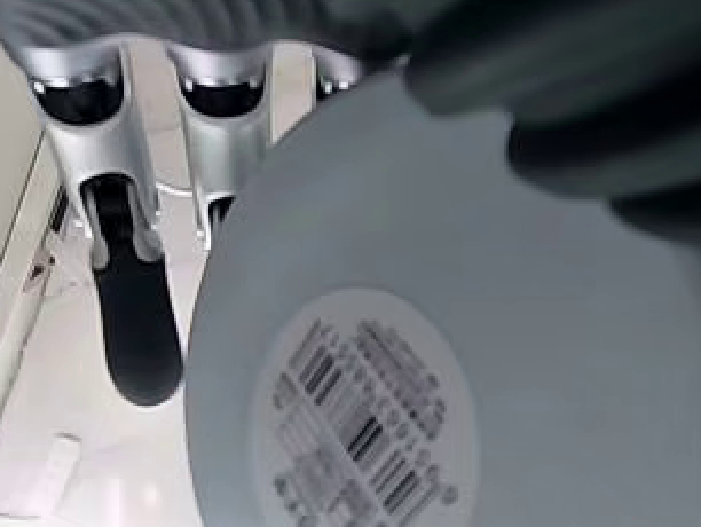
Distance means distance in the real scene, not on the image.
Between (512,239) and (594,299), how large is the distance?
0.039ft

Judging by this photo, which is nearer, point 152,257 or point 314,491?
point 314,491

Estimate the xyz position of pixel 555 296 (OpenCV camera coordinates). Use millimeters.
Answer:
(21, 4, 74)

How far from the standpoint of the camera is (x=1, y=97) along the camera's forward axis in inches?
48.03

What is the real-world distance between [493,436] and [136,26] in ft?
0.213

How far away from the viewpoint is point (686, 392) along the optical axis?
0.064 m

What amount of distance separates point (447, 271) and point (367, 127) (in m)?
0.021

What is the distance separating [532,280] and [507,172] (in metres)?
0.012

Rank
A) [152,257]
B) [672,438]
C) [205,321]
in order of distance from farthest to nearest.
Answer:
[152,257] → [205,321] → [672,438]

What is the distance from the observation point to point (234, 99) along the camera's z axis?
0.435ft

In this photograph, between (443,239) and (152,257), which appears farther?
(152,257)

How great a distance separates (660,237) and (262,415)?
0.060 meters

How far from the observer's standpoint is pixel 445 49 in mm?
63

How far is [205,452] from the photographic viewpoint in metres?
0.111

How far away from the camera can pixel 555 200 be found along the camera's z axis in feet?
0.247

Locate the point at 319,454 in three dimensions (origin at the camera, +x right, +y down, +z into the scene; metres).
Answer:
(-0.004, 0.026, 0.093)

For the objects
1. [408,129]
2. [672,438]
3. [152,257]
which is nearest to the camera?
[672,438]

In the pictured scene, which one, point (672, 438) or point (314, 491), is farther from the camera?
point (314, 491)

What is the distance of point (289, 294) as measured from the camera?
9.8 centimetres

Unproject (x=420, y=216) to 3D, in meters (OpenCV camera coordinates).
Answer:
(0.008, -0.005, 0.086)

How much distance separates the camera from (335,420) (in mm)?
92

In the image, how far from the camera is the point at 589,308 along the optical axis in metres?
0.071
